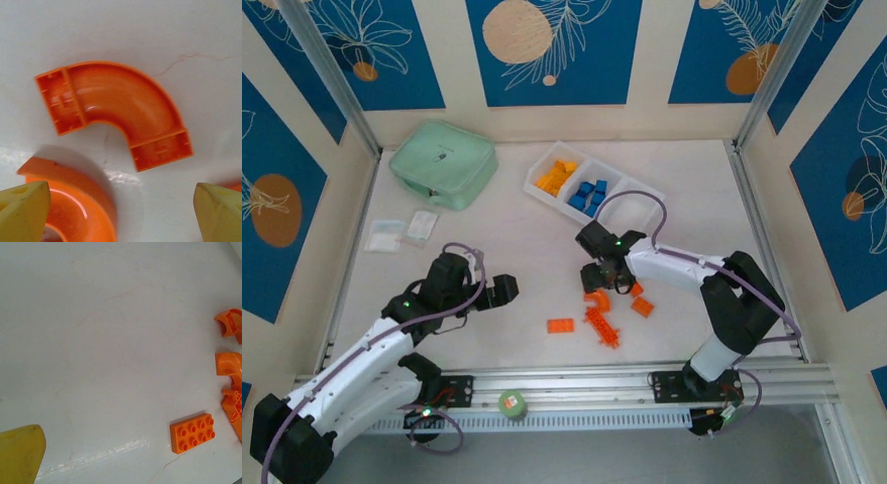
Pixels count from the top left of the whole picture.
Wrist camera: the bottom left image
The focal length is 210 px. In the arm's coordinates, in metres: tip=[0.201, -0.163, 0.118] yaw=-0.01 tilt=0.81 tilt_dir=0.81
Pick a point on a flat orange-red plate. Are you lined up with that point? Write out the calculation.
Flat orange-red plate: at (192, 432)
Where the gripper would land if lowered vertically: (77, 410)
Offset right in the image ≈ 0.127 m
Offset up in the image ≈ -0.035 m
Image right, in the arm's axes = (cos(yaw), sin(yaw)) = (cos(-0.01), sin(-0.01)) = (1.000, -0.010)
Image up, in the arm's axes = (-sin(yaw), cos(yaw)) = (0.010, 1.000)
Move = offset right × image right + offset up × image up = 0.127 × (1.000, -0.010) + (-0.035) × (0.010, 1.000) = (0.127, -0.036) m
Target = tip + move = (0.201, -0.163) + (0.127, -0.036) = (0.328, -0.199) m
Distance to move = √(0.127² + (-0.036)²) = 0.132 m
Lined up (within 0.02 m)? 0.132 ≥ 0.02, so no
